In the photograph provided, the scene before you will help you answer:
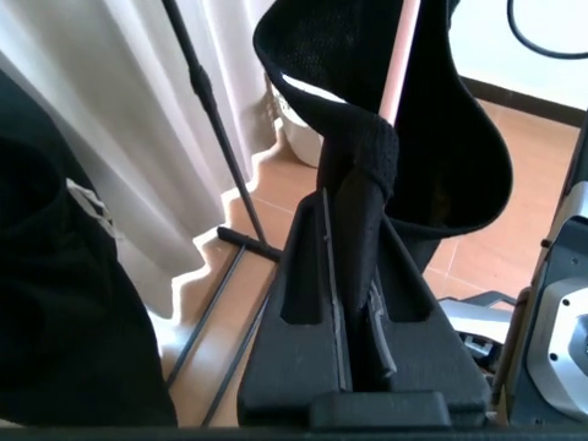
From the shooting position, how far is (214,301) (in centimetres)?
133.7

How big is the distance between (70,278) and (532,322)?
0.506 m

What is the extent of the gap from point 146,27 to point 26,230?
1.891ft

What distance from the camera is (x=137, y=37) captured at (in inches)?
29.93

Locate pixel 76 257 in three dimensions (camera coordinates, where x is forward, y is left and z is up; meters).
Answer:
(0.461, 0.248, -0.043)

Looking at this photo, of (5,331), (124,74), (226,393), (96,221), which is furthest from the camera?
(226,393)

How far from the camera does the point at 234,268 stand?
4.542 ft

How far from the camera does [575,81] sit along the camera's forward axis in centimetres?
139.6

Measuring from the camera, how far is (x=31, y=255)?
39.3cm

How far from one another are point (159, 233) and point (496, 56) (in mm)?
1344

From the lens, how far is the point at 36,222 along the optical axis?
14.58 inches

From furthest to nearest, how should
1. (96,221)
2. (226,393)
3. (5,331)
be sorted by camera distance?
(226,393), (96,221), (5,331)

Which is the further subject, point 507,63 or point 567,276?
point 507,63

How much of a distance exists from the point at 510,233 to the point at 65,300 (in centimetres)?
137.1

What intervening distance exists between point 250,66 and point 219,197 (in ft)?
1.446

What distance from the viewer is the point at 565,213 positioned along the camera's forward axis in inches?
17.69

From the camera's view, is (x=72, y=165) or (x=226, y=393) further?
(x=226, y=393)

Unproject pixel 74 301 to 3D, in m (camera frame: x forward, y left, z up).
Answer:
(0.445, 0.242, -0.090)

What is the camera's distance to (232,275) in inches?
54.24

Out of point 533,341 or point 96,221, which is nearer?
point 533,341

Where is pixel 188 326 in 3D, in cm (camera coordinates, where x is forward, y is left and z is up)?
(131.0, 34.6, -34.7)

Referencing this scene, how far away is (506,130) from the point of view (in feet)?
5.070

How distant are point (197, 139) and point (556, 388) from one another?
0.984 metres
